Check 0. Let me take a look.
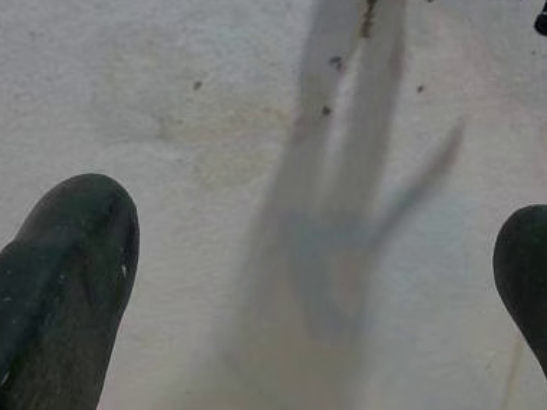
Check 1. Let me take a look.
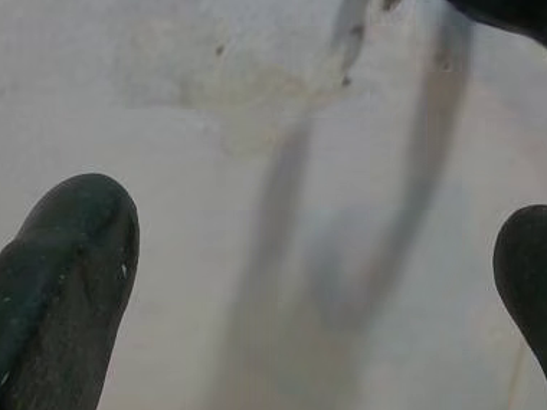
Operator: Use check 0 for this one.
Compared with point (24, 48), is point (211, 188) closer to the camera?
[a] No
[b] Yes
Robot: a
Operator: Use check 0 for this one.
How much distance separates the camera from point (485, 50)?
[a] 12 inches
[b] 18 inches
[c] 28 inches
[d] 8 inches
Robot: a
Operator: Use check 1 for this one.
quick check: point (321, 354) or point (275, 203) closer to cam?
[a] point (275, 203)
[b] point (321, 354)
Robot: a
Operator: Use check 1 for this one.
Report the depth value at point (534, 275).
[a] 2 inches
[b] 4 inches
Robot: b
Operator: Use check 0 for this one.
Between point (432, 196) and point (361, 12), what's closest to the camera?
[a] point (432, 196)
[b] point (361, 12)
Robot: b
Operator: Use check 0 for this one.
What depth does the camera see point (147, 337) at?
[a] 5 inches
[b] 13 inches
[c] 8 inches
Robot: b
